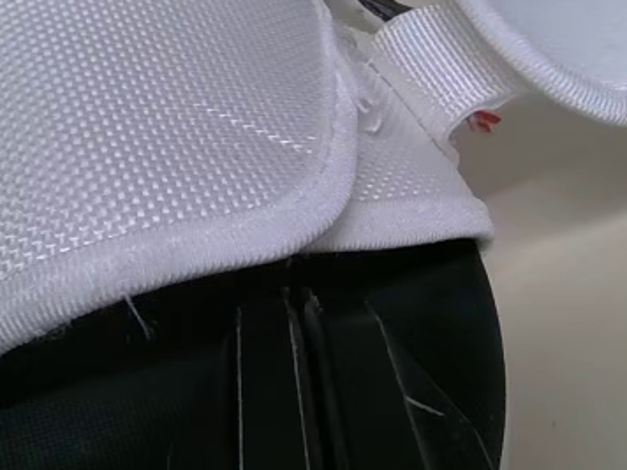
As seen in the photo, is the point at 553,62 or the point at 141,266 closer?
the point at 141,266

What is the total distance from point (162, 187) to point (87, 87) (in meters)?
0.02

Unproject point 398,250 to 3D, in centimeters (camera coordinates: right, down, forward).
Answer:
(1.2, 0.2, 10.4)

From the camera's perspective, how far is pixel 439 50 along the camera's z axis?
12.2 cm

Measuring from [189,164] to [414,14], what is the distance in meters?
0.06

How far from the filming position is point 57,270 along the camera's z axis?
0.08m

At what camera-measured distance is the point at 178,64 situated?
90 millimetres

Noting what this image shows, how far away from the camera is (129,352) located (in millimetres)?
89

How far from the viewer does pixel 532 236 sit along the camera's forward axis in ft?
0.50

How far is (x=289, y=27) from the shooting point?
104mm

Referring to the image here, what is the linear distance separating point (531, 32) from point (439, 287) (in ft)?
0.15

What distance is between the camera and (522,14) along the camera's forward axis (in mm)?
116

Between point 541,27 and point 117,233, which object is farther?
point 541,27

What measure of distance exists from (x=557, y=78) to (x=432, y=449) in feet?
0.24

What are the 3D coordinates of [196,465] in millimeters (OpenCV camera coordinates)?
(-11, 22, 63)

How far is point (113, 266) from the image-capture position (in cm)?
7.5

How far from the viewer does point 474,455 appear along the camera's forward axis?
6.4cm

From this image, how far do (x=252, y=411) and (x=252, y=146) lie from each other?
0.114 feet

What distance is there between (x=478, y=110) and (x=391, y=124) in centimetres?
2.3

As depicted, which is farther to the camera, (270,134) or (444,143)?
(444,143)

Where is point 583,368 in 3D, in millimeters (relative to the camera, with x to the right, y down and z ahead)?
(49, 25, 129)
